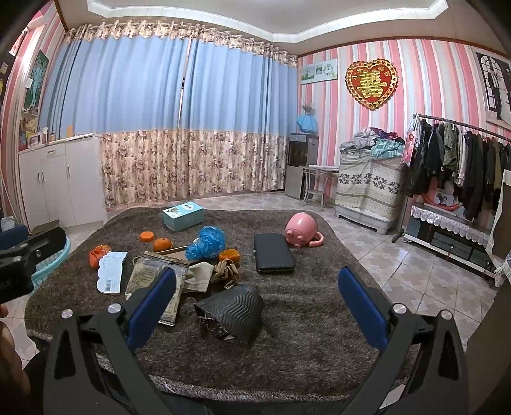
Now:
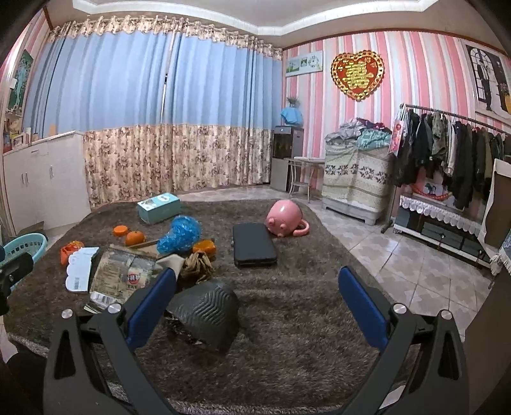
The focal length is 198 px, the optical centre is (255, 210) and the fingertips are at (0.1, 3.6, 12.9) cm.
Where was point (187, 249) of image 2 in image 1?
[214, 256]
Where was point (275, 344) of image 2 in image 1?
[292, 340]
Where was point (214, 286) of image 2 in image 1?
[244, 290]
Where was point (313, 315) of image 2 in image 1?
[325, 317]
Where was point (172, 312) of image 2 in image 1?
[209, 311]
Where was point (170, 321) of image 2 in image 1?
[203, 320]
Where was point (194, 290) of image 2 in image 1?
[226, 294]
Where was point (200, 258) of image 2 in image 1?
[227, 266]
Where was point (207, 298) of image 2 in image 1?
[238, 300]
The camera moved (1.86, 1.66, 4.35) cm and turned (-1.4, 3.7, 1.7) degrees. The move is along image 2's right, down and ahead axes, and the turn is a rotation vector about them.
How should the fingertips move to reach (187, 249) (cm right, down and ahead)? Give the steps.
Match in image 1: (214, 256)
Lens distortion: too large to triangulate
Depth ≈ 35.3 cm
Right of the camera ≈ -12.8 cm
Down from the camera ≈ 7.4 cm
From the fingertips = (right, down, depth) - fingertips = (-12.8, 7.4, 35.3) - (0.1, 3.6, 12.9) = (-12.9, 3.8, 22.4) cm
Between the fingers? no
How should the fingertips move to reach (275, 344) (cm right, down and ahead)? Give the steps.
Match in image 1: (292, 340)
Lens distortion: too large to triangulate
Depth ≈ 19.3 cm
Right of the camera ≈ 2.4 cm
Down from the camera ≈ 15.9 cm
From the fingertips = (right, down, depth) - fingertips = (2.4, 15.9, 19.3) - (0.1, 3.6, 12.9) = (2.3, 12.3, 6.4) cm
Between the fingers? no
